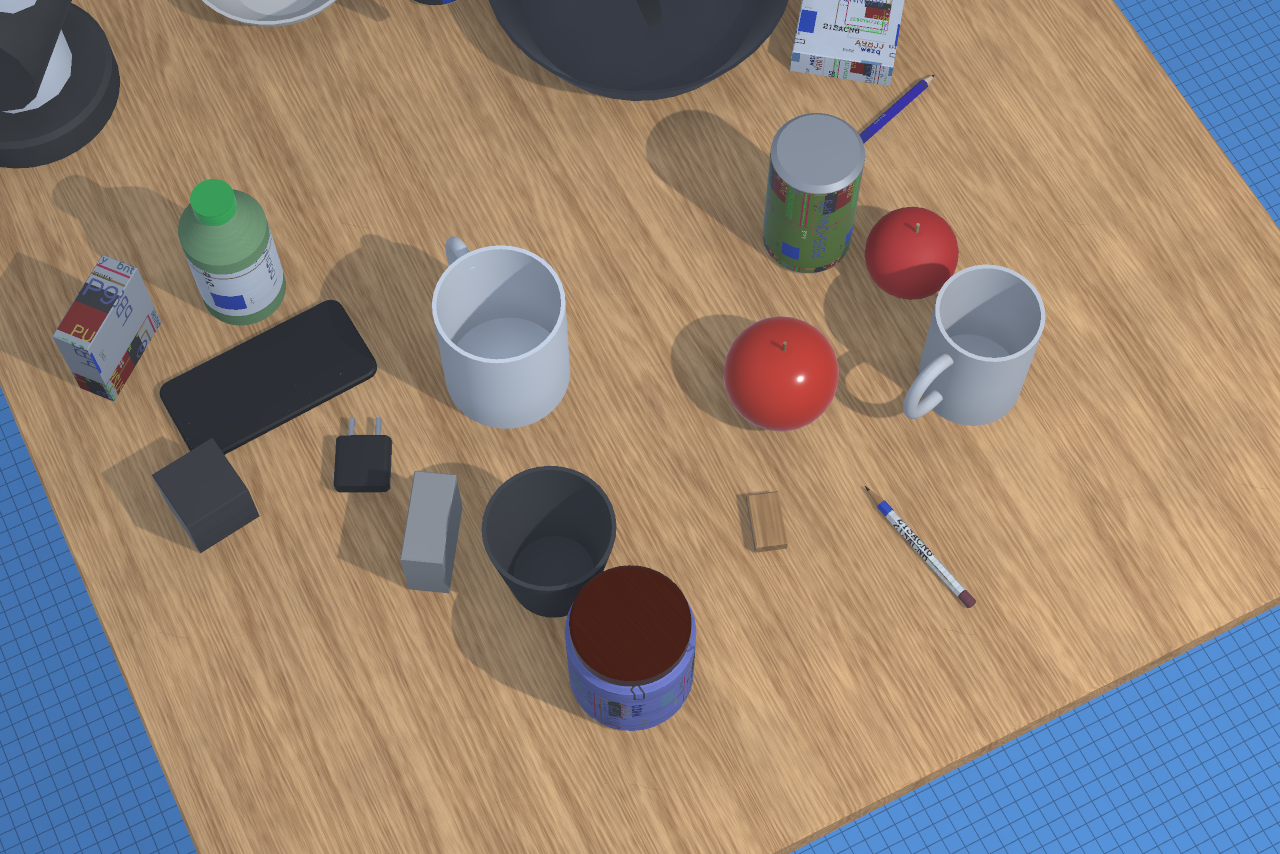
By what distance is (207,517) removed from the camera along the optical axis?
1459 mm

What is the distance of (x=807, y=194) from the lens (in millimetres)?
1484

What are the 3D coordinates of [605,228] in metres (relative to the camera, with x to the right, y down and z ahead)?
(-0.026, -0.149, 1.606)

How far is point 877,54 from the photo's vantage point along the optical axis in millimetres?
1639

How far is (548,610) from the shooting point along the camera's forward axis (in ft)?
4.766

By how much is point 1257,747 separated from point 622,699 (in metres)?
0.974

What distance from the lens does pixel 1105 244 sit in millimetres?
1599

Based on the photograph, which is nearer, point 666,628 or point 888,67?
point 666,628

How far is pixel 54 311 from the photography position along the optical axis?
157.7cm

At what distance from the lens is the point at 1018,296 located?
1489mm

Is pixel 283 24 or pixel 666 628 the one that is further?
pixel 283 24

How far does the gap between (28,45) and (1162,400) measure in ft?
2.778

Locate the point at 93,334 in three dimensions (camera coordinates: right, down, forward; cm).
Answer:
(-37.6, -6.4, 147.6)

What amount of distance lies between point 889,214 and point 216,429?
50.7 centimetres

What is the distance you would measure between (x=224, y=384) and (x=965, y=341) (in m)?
0.537

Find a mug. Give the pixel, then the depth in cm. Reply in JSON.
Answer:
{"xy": [501, 324], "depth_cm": 156.7}

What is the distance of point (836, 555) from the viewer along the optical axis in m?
1.495

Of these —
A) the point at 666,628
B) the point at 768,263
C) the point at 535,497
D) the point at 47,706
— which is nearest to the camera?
the point at 666,628
